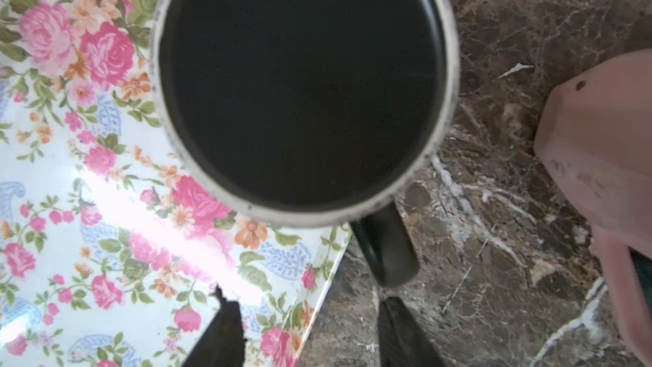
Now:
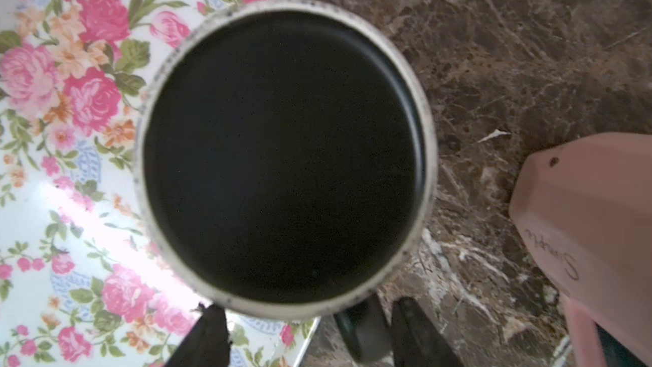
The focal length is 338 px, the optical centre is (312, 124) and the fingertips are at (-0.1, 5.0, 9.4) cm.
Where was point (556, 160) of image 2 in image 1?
[584, 83]
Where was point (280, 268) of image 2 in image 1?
[298, 177]
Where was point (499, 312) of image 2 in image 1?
[526, 254]
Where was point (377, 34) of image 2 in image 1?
out of view
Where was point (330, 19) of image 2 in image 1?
out of view
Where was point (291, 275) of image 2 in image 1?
[309, 184]
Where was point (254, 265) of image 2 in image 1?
[273, 175]
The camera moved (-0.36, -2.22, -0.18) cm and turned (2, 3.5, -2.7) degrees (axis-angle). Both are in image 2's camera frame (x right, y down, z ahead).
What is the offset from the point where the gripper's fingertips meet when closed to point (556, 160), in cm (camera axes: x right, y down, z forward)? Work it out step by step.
Same point in image 1: (584, 83)
Lens distortion: small, but non-square pixels can throw off triangulation
Depth ≈ 16.0 cm
Right of the camera = (x − centre x) × depth / focal length = (556 − 312) × 16.0 / 338 = 11.6 cm
Down from the camera = (y − centre y) × depth / focal length = (160 − 124) × 16.0 / 338 = 1.7 cm
From the fingertips = (right, down, depth) − fingertips = (11.6, 1.7, 16.0) − (-0.1, 5.0, 9.4) = (11.7, -3.3, 6.6) cm
Would the fingertips close on that exact spot? no
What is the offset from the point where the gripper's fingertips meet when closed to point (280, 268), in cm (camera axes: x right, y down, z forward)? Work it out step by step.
Same point in image 1: (298, 177)
Lens distortion: small
Without the rotation = (298, 177) rotated by (-2, -3.5, 2.7) degrees = (274, 188)
Disparity in y = 188 − 268 = -80 px
Pixels from centre = 188 − 124 = 64 px
Depth = (focal length × move down − pixels from centre × move ahead) / disparity = (338 × (-2.22) − 64 × (-0.18)) / (-80) = (-750.36 − (-11.52)) / (-80) = -738.84 / (-80) = 9.2 cm
Right of the camera ≈ -0.9 cm
Down from the camera ≈ 3.7 cm
From the fingertips = (right, down, depth) − fingertips = (-0.9, 3.7, 9.2) − (-0.1, 5.0, 9.4) = (-0.8, -1.3, -0.2) cm
Would the fingertips close on that exact spot? maybe
